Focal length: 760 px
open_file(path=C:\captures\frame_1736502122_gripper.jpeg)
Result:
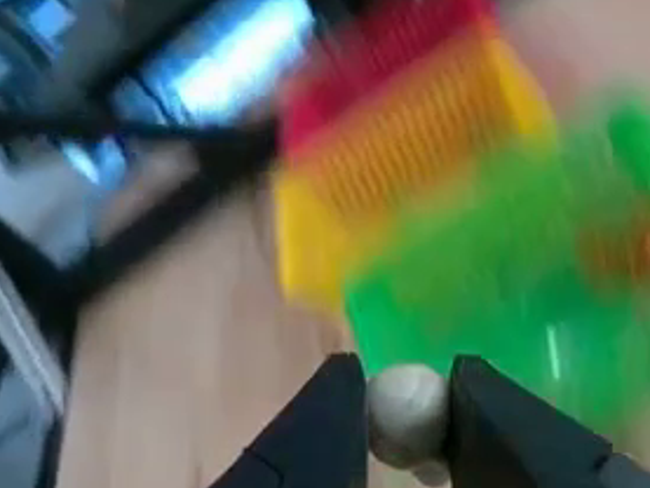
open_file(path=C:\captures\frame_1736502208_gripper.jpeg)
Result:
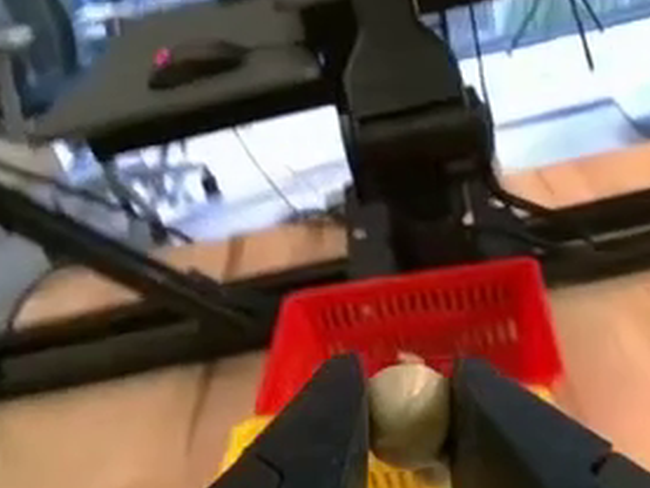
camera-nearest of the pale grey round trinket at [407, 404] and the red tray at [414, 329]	pale grey round trinket
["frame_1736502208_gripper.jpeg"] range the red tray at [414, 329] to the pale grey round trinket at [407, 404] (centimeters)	36.8
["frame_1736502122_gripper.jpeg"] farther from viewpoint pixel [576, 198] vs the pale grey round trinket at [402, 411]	pixel [576, 198]
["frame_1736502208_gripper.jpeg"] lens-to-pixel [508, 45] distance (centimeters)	340.5
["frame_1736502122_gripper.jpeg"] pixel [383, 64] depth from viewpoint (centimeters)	52.1
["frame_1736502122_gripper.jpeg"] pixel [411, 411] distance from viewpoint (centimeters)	10.0
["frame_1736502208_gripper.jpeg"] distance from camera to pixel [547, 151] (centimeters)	254.8
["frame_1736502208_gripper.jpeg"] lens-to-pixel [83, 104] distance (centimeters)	94.9
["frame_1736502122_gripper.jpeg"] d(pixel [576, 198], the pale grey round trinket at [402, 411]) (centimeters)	25.9
